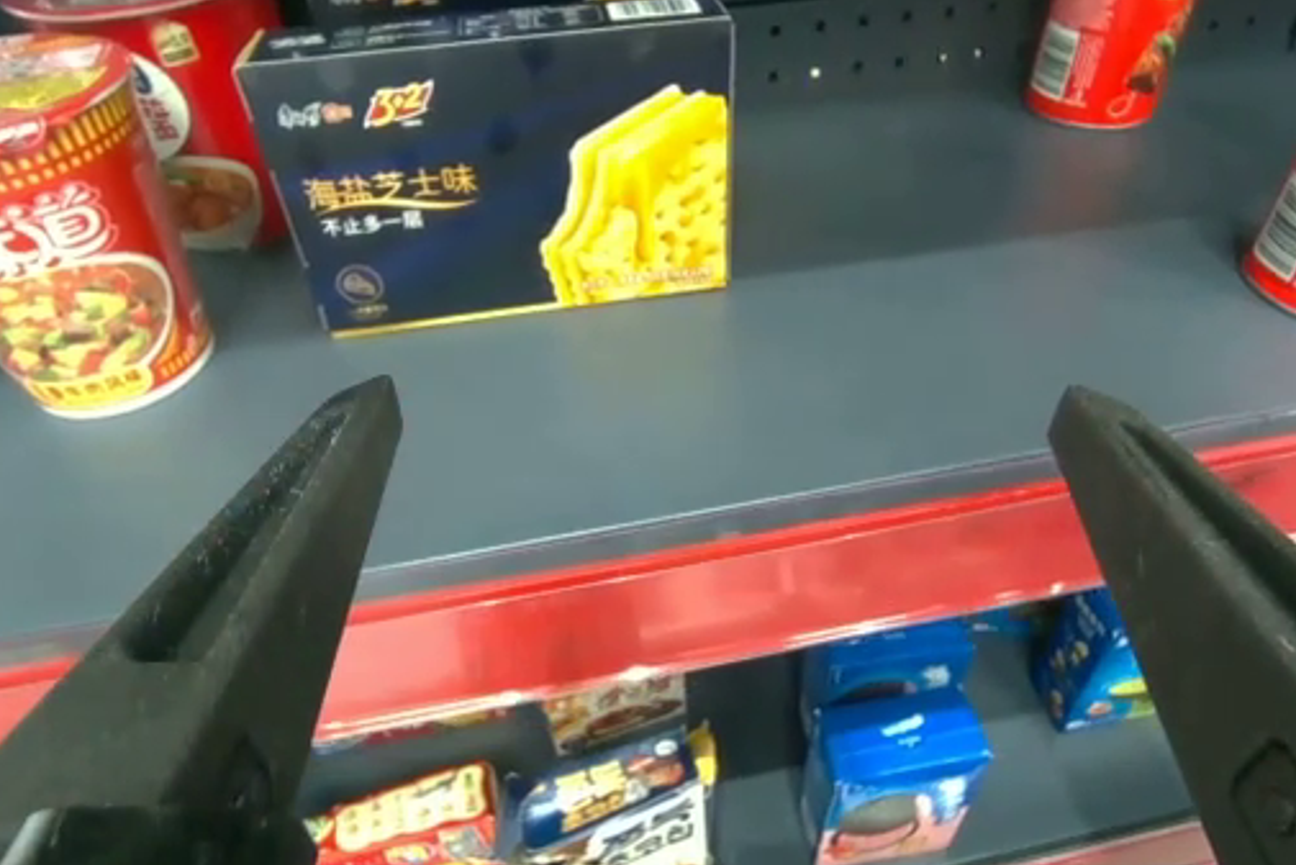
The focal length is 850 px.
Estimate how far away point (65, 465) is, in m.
0.284
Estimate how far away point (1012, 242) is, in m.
0.368
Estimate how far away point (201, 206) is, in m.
0.355
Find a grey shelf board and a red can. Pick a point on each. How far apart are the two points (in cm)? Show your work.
Grey shelf board: at (986, 252), depth ≈ 36.2 cm
Red can: at (1112, 34), depth ≈ 40.9 cm
Difference in the image plane ≈ 14.3 cm
Depth difference = 40.9 - 36.2 = 4.7 cm
Distance = √(difference in the image plane² + depth difference²) = √(14.3² + 4.7²) = 15.1 cm
